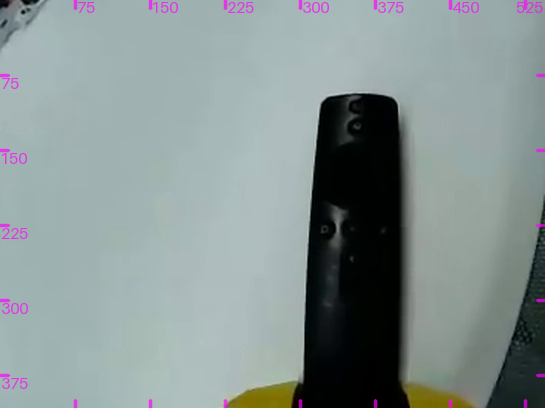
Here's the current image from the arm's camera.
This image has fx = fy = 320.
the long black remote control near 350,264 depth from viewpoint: 11.1 centimeters
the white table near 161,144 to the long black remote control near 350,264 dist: 14.0 centimeters
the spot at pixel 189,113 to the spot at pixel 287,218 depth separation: 4.0 centimeters
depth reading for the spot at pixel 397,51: 16.4 centimeters
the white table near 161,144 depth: 18.8 centimeters
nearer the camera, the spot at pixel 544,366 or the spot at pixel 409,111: the spot at pixel 544,366
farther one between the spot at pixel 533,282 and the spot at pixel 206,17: the spot at pixel 206,17
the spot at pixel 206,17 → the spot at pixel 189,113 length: 10.1 centimeters
